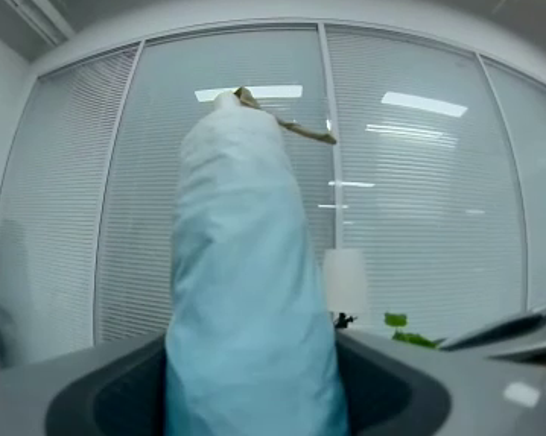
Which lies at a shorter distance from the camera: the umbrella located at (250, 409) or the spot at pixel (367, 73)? the umbrella located at (250, 409)
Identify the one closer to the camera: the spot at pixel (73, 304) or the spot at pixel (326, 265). the spot at pixel (326, 265)
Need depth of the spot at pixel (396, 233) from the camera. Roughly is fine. 905 mm
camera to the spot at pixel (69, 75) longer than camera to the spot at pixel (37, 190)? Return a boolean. true
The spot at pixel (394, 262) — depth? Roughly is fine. 885 mm
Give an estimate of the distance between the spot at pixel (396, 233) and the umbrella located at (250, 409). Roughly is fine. 985 mm
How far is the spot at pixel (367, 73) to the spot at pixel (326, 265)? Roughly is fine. 1023 mm
